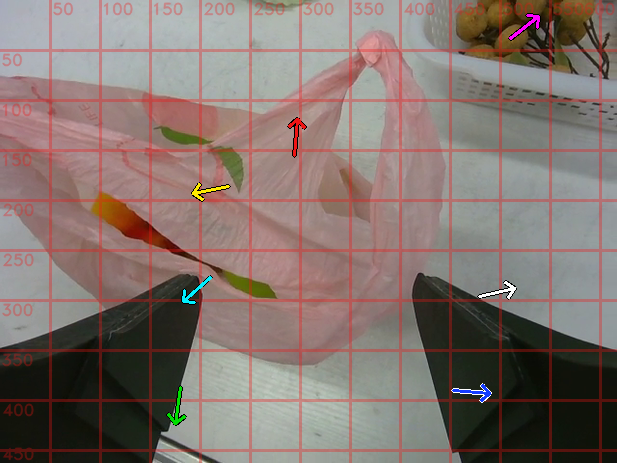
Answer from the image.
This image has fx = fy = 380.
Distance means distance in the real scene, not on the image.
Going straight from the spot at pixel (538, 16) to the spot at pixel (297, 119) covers 25 cm.
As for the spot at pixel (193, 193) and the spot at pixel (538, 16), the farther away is the spot at pixel (538, 16).
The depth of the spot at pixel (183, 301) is 13 cm.
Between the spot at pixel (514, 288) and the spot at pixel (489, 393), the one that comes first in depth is the spot at pixel (489, 393).
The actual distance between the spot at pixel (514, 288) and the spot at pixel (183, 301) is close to 30 cm.
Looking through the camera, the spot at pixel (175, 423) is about 37 cm away.
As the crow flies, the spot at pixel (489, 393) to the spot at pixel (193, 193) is 20 cm.
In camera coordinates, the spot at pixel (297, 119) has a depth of 21 cm.
